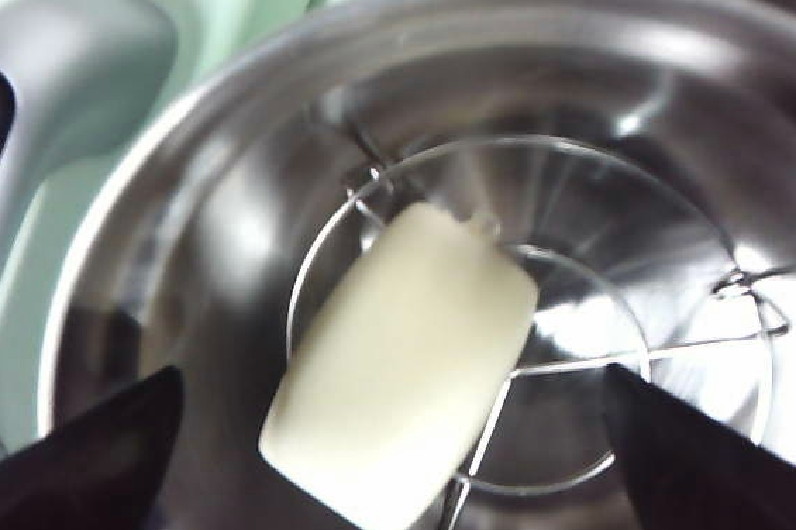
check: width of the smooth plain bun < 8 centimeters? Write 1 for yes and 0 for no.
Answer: 1
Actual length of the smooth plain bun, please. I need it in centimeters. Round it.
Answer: Around 6 centimeters
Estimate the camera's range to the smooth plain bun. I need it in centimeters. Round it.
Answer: Around 11 centimeters
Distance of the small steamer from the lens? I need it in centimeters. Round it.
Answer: Around 10 centimeters
